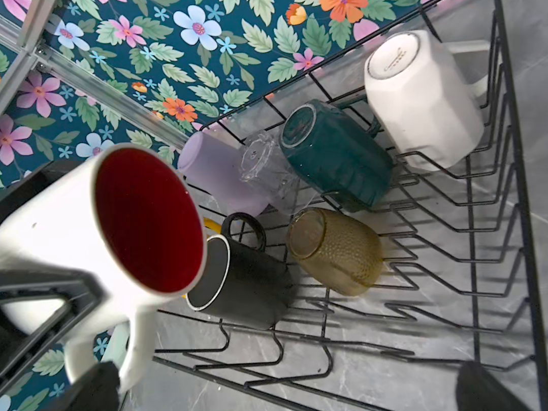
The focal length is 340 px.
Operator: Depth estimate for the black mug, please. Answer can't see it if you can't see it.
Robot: 362 mm.
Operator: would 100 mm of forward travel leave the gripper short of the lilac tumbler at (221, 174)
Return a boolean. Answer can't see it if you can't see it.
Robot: True
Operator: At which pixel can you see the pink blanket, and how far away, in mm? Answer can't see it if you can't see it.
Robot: can't see it
